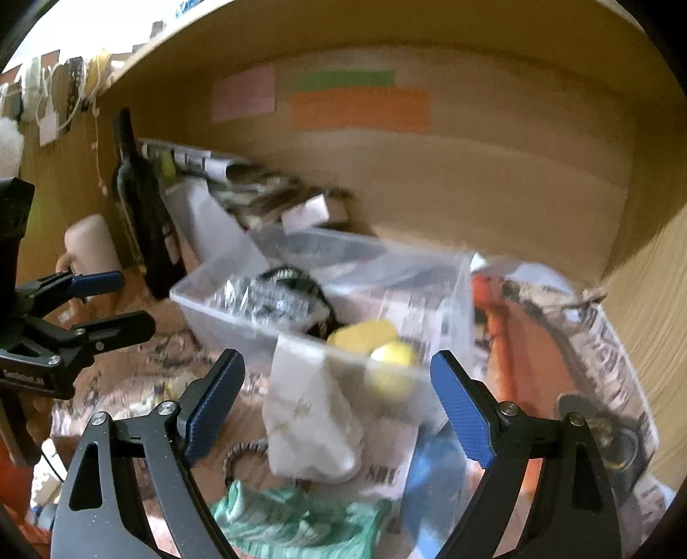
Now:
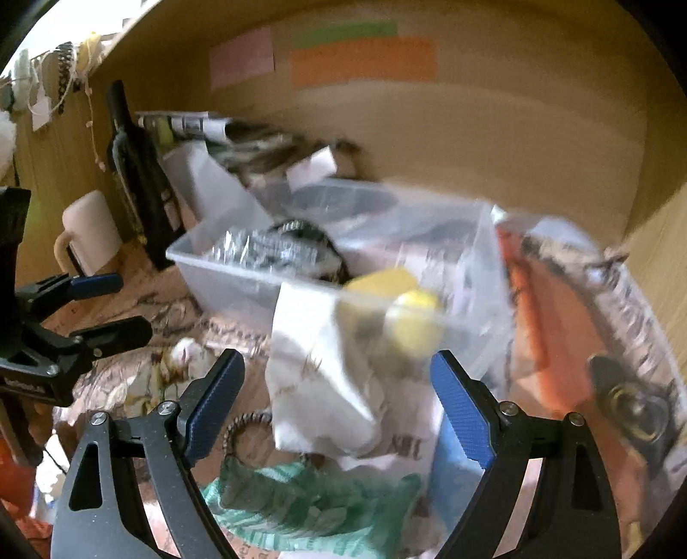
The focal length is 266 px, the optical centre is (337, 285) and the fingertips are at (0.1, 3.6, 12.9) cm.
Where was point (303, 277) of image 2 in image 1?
[297, 330]
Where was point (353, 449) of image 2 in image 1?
[336, 476]
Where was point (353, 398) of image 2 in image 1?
[337, 433]
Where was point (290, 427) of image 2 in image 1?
[283, 457]
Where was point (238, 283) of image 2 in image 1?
[237, 329]
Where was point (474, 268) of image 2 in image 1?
[452, 315]
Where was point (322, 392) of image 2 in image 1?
[311, 428]
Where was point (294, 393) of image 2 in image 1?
[287, 429]
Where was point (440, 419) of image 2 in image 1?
[413, 451]
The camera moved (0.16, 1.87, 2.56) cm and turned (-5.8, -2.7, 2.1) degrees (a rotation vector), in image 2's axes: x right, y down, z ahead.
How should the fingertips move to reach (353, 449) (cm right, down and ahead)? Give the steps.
Same point in image 1: (336, 476)
Lens distortion: too large to triangulate
Estimated depth ~ 11.7 cm
Right of the camera ~ 0.8 cm
Down from the camera ~ 8.4 cm
Offset = (right, down, depth) - fingertips = (0.8, 8.4, 11.7) - (0.1, 3.6, 12.9) = (0.7, 4.8, -1.2) cm
Between the fingers? no
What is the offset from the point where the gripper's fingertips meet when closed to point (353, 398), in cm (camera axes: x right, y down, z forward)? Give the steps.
Same point in image 1: (337, 433)
Lens distortion: too large to triangulate
Estimated depth ~ 12.1 cm
Right of the camera ~ 0.8 cm
Down from the camera ~ 5.5 cm
Offset = (right, down, depth) - fingertips = (0.8, 5.5, 12.1) - (0.1, 3.6, 12.9) = (0.7, 1.9, -0.8) cm
Between the fingers? maybe
